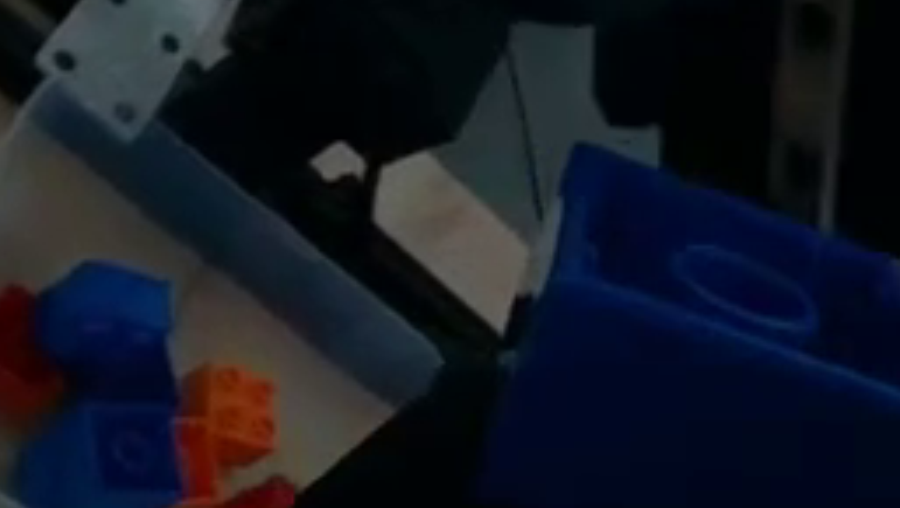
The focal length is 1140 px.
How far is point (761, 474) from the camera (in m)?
0.084
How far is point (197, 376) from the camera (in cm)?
44.1
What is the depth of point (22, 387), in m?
0.371
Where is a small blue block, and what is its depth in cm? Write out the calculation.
Position in the image: (103, 310)
Opposite edges: (40, 318), (169, 318)
Apparent size = 169 - 40 = 129 px
Physical size ~ 4.0 cm
Depth = focal length * physical size / apparent size = 1140 * 4.0 / 129 = 35.3 cm
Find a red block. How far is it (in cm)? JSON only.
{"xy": [1, 369], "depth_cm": 36.6}
